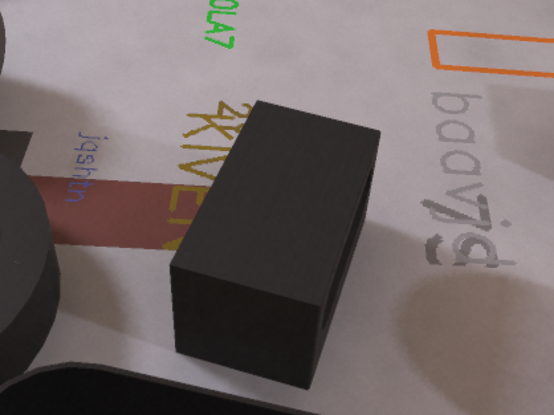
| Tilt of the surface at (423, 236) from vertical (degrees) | 90 |
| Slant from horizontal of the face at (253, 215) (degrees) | 0 |
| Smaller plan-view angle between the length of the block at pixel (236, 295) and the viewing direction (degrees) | 15 |
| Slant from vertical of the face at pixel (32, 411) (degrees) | 0 |
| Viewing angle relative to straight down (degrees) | 42 |
